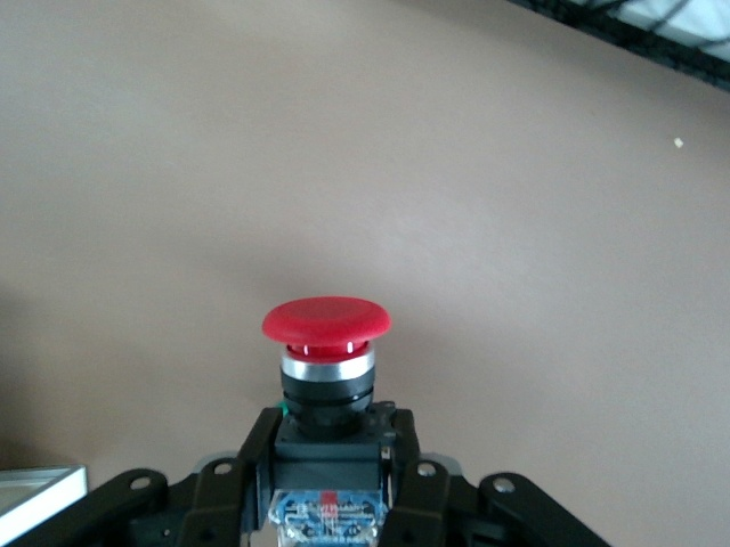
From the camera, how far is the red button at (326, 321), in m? 0.133
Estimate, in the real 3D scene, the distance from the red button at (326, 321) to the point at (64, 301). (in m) 0.449
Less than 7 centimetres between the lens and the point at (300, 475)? no
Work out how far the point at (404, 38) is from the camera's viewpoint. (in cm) 42.1
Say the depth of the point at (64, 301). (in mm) 461
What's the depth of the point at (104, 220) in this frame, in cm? 45.4
